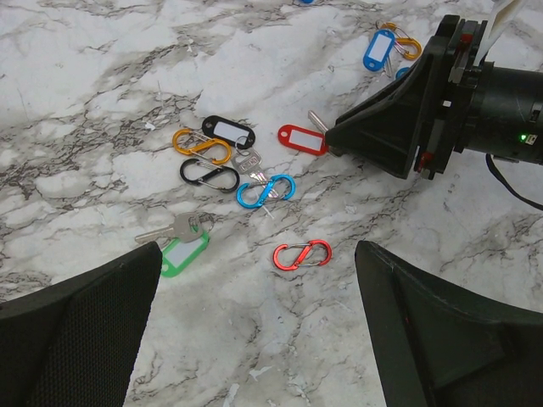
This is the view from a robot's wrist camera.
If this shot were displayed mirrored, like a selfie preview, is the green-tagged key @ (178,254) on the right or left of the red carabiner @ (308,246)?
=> right
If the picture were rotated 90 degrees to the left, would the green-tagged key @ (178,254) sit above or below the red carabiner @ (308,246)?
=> below
